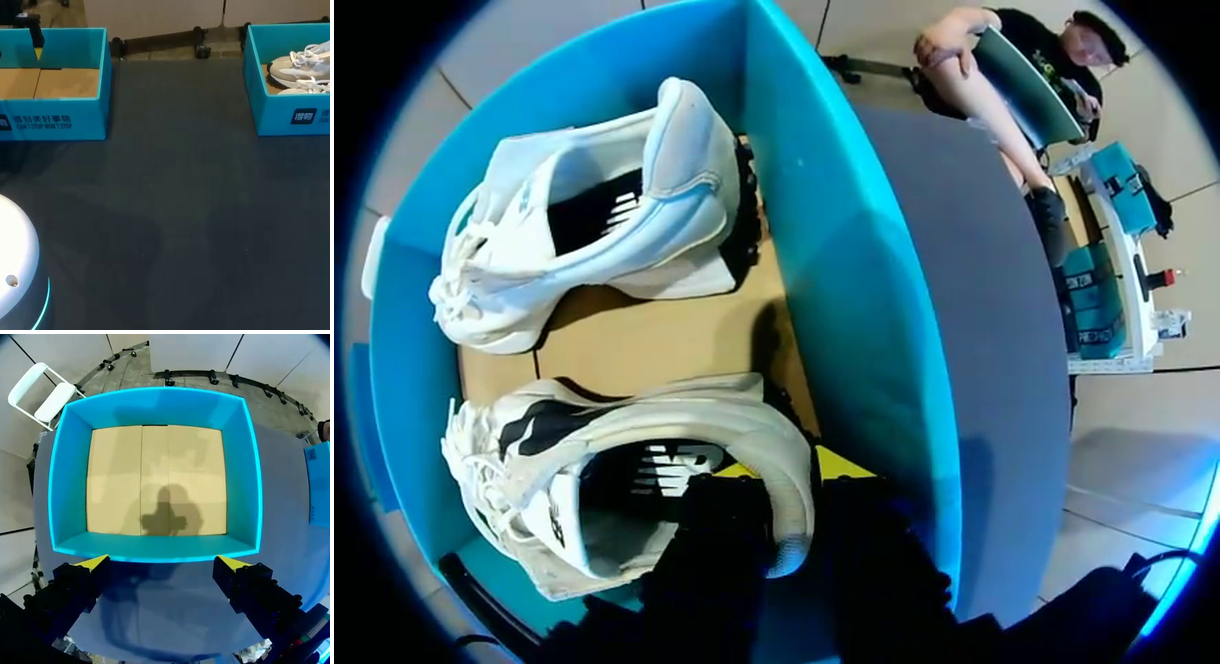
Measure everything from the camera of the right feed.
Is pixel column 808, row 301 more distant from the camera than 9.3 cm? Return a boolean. True
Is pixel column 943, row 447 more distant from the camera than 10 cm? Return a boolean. False
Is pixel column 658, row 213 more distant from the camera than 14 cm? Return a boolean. False
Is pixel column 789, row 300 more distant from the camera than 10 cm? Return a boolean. True
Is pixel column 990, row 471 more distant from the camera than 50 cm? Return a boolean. False
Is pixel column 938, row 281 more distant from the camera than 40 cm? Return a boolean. False
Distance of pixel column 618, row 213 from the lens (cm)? 13.9
